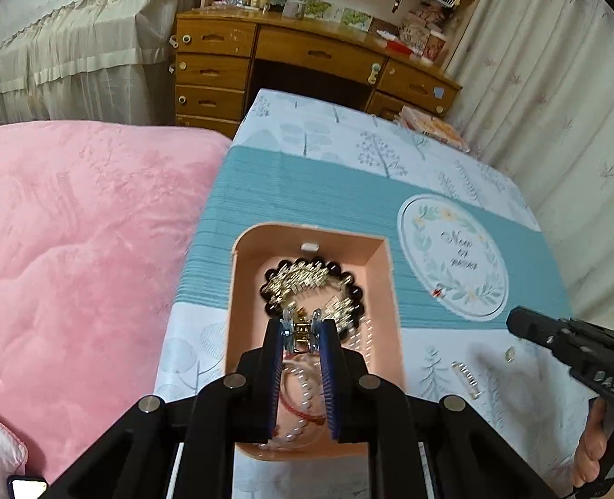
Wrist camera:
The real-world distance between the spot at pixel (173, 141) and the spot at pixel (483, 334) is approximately 0.647 m.
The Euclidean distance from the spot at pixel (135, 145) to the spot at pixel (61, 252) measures 0.282 m.
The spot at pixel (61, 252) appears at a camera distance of 0.320 m.
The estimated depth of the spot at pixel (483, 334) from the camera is 0.273 m.
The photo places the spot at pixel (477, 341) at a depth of 0.266 m.
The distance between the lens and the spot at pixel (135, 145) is 0.484 m.
